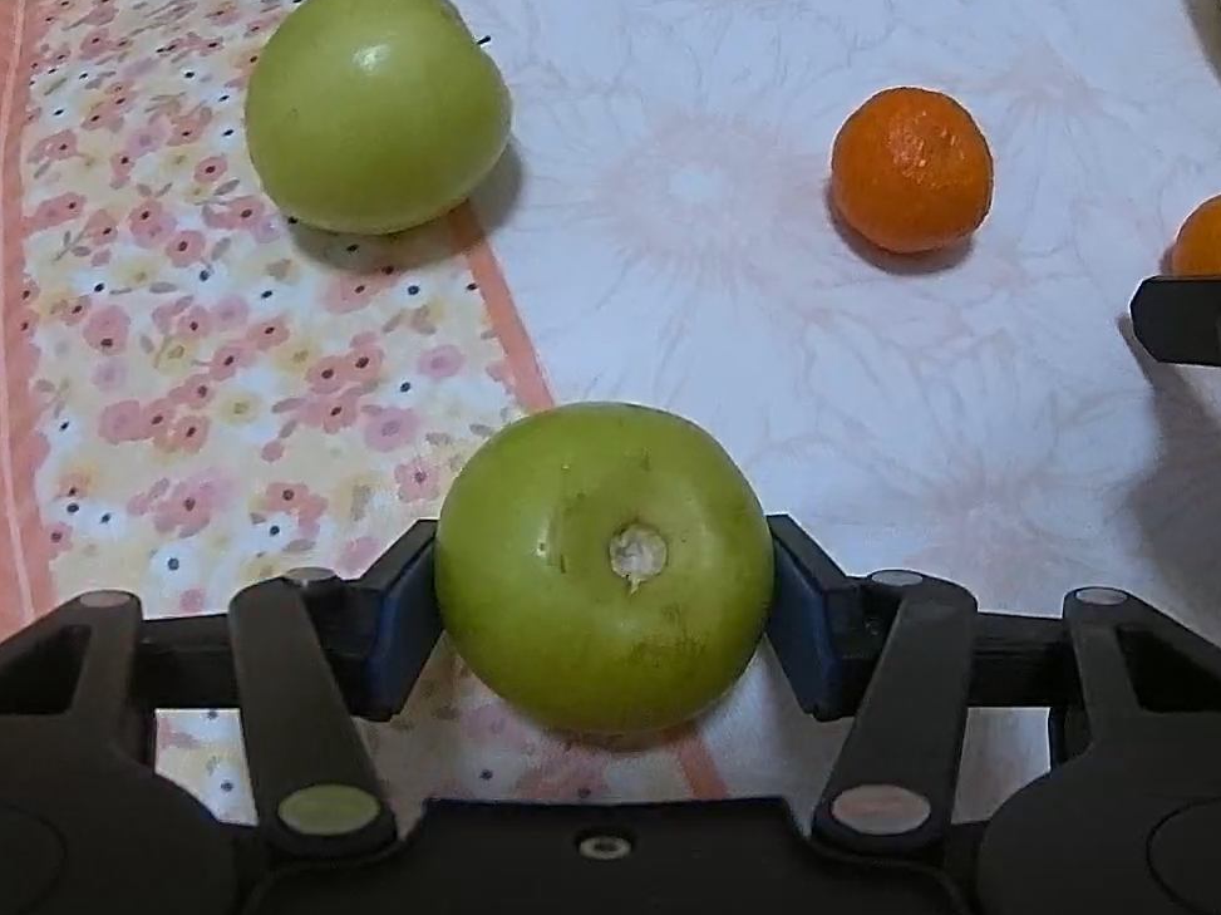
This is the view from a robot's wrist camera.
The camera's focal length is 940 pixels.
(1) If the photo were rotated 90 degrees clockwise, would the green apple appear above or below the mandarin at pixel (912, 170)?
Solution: above
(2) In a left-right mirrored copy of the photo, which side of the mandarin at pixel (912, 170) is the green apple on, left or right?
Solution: right
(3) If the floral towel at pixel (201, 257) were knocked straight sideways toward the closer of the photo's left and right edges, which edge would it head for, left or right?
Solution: left
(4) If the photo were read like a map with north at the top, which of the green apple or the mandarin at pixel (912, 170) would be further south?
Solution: the green apple
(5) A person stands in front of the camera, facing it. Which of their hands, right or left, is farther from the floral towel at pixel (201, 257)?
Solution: left
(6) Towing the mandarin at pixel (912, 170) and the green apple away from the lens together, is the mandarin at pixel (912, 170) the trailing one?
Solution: no
